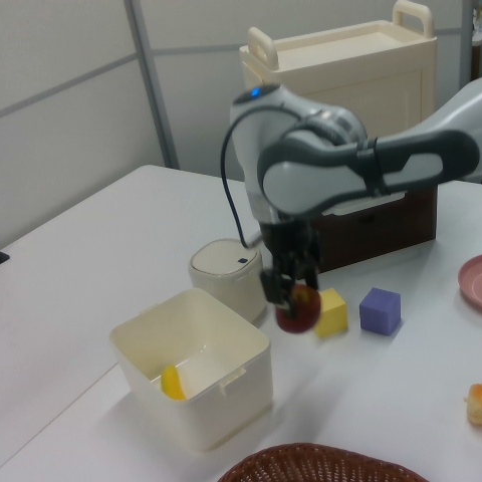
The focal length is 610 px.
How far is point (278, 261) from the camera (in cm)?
90.0
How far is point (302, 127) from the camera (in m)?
0.739
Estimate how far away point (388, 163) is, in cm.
66.1
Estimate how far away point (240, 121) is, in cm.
78.4
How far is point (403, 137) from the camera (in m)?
0.658
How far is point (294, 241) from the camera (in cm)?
87.9
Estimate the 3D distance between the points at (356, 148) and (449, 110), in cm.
10.6
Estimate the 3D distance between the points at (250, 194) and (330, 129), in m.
0.166
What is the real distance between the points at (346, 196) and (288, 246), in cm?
20.7
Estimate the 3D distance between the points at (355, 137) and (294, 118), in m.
0.082
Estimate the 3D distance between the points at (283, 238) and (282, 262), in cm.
4.1
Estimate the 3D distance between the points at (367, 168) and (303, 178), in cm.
7.3
